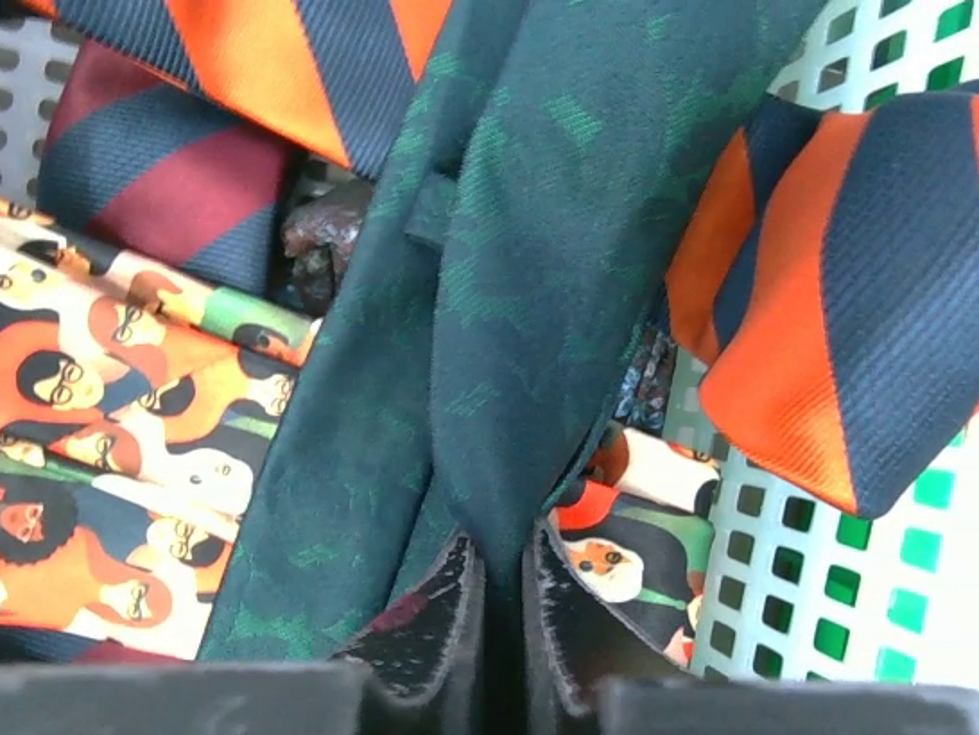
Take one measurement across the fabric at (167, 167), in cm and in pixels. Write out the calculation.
Physical size ≈ 5.4 cm
Opposite edges: (50, 123), (275, 208)
Size in pixels = √((275 - 50)² + (208 - 123)²) = 241 px
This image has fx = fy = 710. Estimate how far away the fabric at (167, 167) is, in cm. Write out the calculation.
Distance = focal length × physical size / size in pixels = 710 × 5.4 / 241 = 15.9 cm
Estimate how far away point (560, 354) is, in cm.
13.2
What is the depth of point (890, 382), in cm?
8.6
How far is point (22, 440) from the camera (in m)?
0.142
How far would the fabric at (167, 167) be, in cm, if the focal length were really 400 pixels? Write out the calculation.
Distance = focal length × physical size / size in pixels = 400 × 5.4 / 241 = 9.0 cm
